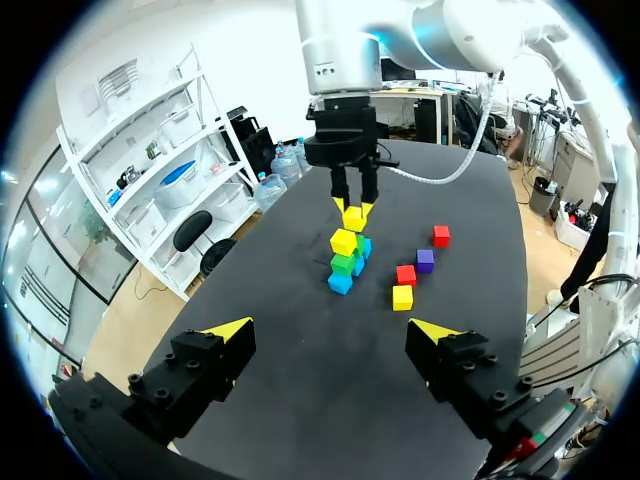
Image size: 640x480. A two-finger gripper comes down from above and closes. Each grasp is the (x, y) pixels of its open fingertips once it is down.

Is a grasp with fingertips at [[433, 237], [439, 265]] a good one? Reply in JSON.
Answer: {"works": false, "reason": "finger_hits_object"}

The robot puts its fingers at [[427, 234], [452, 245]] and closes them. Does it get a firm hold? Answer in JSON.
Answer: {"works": true}

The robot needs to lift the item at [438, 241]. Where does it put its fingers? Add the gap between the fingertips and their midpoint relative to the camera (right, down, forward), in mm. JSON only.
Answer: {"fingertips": [[427, 239], [451, 240]], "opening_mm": 52, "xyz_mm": [221, -9, 383]}

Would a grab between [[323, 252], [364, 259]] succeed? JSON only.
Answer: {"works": true}

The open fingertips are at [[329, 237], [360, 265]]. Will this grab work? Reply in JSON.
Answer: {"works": true}

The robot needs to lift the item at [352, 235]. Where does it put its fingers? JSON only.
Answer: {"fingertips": [[322, 249], [372, 246]]}

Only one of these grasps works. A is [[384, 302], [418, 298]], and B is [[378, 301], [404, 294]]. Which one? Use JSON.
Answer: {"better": "A", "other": "finger_hits_object"}

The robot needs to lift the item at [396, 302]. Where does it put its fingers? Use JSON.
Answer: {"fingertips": [[386, 302], [417, 299]]}

